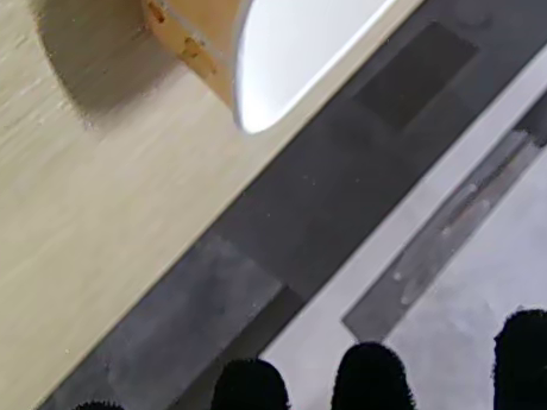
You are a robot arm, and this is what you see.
(1) How far does the camera sit from the surface at x=476, y=348 (millimeters)? Roughly is fine.
Solution: 481 millimeters
(2) am i right that the surface at x=157, y=174 is further from camera than the surface at x=334, y=240
True or false?
Solution: false
(3) From the camera, how far is the surface at x=435, y=6 (millimeters)? Roughly is fine.
Solution: 624 millimeters
(4) Tell me how far into the scene the surface at x=2, y=291 sits, measured from the camera. (in millimeters) Roughly is fine.
Solution: 312 millimeters
(5) Which of the two, the surface at x=340, y=272 or the surface at x=422, y=38, is further from the camera?
Solution: the surface at x=422, y=38
(6) Length of the straight line joining the surface at x=476, y=348 and the surface at x=2, y=291 (millimeters)? Roughly is fine.
Solution: 330 millimeters
